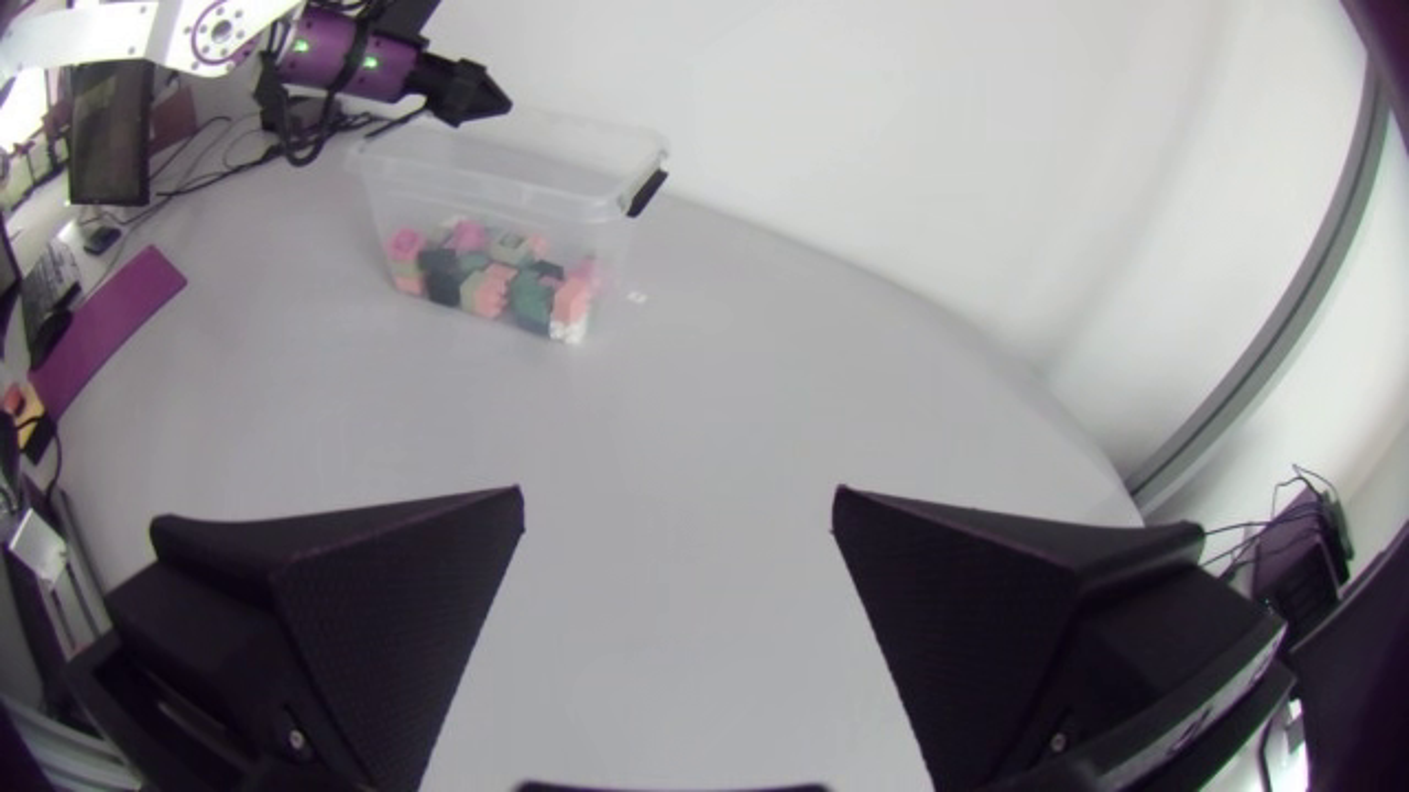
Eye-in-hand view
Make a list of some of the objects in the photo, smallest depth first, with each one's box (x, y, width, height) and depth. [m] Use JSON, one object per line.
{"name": "clear plastic box", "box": [348, 108, 319, 235], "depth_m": 0.370}
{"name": "colorful toy block", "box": [447, 220, 42, 33], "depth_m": 0.402}
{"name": "colorful toy block", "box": [489, 231, 46, 35], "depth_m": 0.403}
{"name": "colorful toy block", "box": [387, 229, 38, 35], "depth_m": 0.431}
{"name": "colorful toy block", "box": [553, 277, 39, 49], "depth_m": 0.438}
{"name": "colorful toy block", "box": [416, 249, 44, 26], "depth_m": 0.441}

